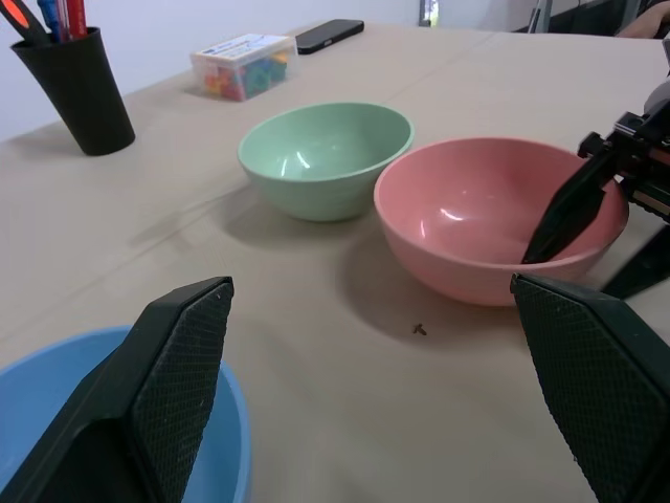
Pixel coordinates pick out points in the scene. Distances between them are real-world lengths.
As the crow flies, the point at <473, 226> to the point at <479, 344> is 3.8 inches.
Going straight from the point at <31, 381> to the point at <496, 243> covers 10.5 inches.
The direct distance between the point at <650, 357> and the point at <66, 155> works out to 23.1 inches.
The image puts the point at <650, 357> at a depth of 2.4 inches.
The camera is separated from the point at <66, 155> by 19.5 inches.
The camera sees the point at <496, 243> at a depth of 10.6 inches.
